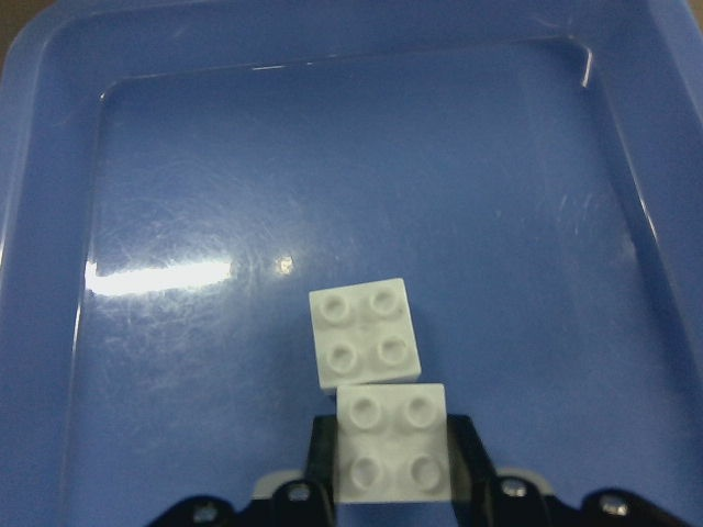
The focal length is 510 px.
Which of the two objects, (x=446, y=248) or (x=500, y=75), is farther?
(x=500, y=75)

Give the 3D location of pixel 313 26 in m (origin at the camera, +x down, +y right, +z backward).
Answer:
(-0.101, -0.017, -0.219)

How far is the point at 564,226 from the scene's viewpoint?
0.196 meters

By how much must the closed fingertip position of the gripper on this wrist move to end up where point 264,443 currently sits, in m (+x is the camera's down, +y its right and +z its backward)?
(0.002, -0.042, -0.011)

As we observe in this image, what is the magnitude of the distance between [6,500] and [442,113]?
205 mm

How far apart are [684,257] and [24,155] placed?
239mm

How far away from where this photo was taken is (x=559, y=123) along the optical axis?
0.213 m

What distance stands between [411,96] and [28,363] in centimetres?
17.7

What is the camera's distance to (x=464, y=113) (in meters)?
0.216

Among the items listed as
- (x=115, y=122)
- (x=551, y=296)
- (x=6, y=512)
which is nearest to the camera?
(x=6, y=512)

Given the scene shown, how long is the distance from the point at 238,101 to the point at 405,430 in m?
0.155

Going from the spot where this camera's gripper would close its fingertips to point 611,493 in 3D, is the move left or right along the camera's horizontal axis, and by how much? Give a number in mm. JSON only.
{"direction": "right", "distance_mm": 42}

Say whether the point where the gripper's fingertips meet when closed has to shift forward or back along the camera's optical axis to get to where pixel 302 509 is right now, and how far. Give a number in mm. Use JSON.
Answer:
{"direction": "back", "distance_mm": 53}

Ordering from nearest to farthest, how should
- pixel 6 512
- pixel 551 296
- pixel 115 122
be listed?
pixel 6 512
pixel 551 296
pixel 115 122

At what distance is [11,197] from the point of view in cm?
17.5

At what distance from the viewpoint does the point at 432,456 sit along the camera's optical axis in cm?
14.2

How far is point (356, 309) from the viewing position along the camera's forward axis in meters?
0.165

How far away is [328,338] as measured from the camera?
0.162 meters

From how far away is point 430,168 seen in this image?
207 millimetres

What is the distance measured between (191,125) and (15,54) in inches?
2.75

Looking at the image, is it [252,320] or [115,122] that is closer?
[252,320]

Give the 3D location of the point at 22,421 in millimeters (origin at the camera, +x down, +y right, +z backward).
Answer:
(50, -105, -161)

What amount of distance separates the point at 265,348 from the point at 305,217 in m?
0.053

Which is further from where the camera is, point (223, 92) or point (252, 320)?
point (223, 92)

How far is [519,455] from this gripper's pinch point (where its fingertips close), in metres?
0.043

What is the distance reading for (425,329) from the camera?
183 mm

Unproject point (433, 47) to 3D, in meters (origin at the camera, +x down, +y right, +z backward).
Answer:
(-0.097, 0.036, -0.229)
